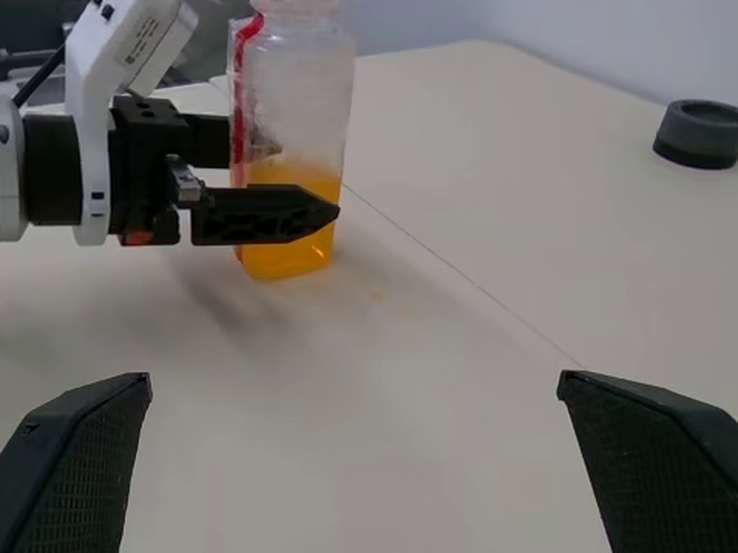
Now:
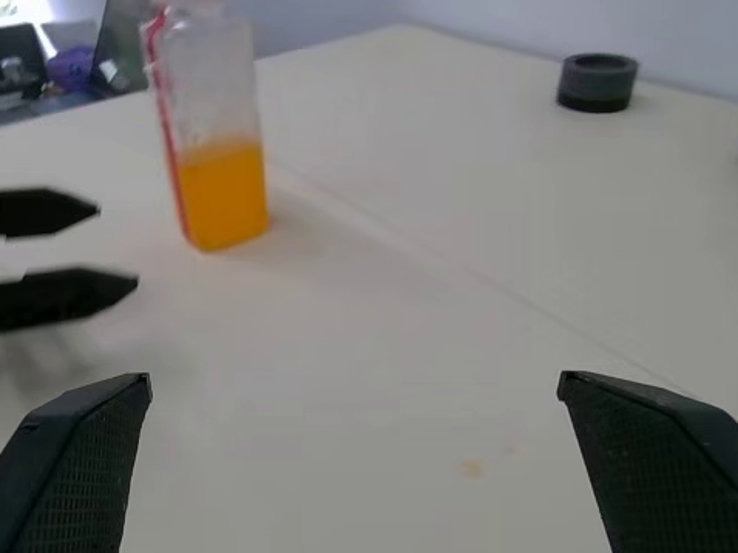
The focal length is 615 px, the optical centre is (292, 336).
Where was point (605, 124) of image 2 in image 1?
[710, 183]
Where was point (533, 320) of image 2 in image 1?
hidden
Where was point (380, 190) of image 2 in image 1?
[458, 232]
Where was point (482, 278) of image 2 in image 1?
[570, 358]
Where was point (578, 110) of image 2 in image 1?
[678, 162]
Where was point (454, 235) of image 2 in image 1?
[539, 299]
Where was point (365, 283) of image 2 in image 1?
[438, 345]
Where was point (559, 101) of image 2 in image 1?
[658, 149]
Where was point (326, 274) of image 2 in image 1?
[395, 328]
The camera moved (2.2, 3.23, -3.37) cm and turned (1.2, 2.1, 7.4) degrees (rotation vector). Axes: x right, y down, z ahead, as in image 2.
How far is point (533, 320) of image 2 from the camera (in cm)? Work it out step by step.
In image 1: hidden, so can't triangulate
Depth ≈ 30.9 cm
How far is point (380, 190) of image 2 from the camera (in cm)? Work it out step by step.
In image 1: (458, 232)
Lens distortion: small
With the camera's turn undone = (458, 232) rotated by (-1.2, -2.1, -7.4) degrees = (420, 227)
Disparity in x = 420 − 380 = 40 px
Pixels from centre = 420 − 292 = 128 px
Depth = (focal length × move right − pixels from centre × move ahead) ÷ disparity = (615 × 2.2 − 128 × (-3.37)) ÷ 40 = (1353 − (-431.36)) ÷ 40 = 1784.36 ÷ 40 = 44.6 cm
